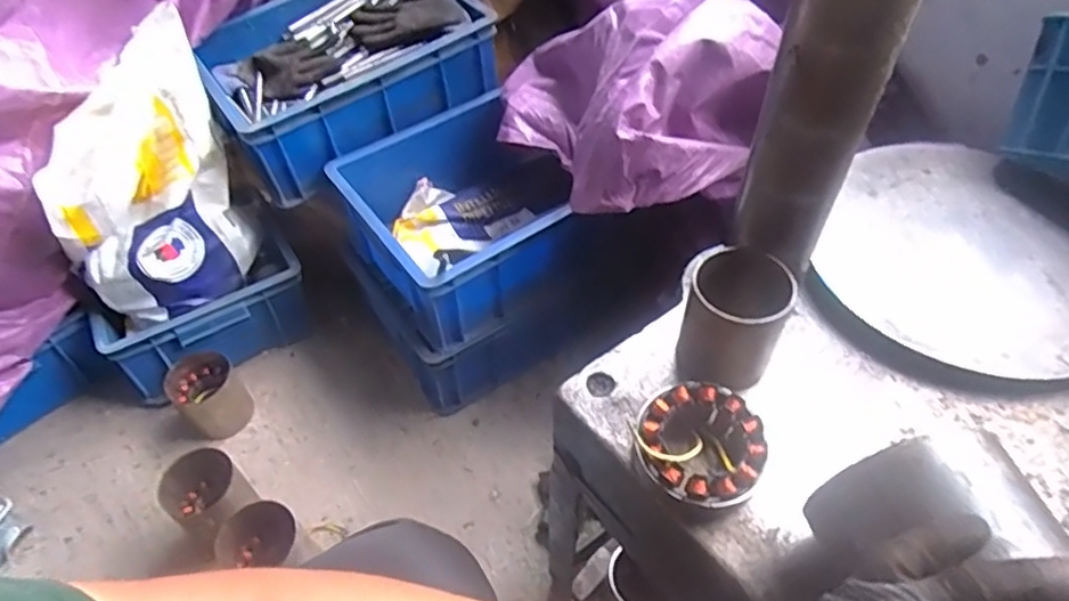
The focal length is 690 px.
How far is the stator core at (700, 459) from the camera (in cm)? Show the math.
Endpoints: (700, 382), (700, 520)
Real size ≈ 9.4 cm
Apparent size = 520 − 382 = 138 px
Depth = focal length × real size ÷ apparent size = 690 × 9.4 ÷ 138 = 47.0 cm
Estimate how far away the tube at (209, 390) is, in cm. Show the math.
Endpoints: (183, 357), (234, 435)
Real size ≈ 13.9 cm
Apparent size = √((234 − 183)² + (435 − 357)²) = 93 px
Depth = focal length × real size ÷ apparent size = 690 × 13.9 ÷ 93 = 103.1 cm
